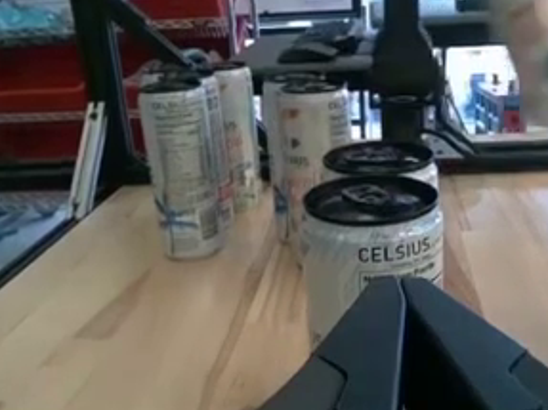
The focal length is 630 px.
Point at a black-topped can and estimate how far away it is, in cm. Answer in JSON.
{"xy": [371, 233], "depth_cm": 19.5}
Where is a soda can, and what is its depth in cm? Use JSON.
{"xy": [172, 98], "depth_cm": 51.4}
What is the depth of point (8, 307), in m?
0.501
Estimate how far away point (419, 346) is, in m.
0.086
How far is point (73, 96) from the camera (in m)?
2.772
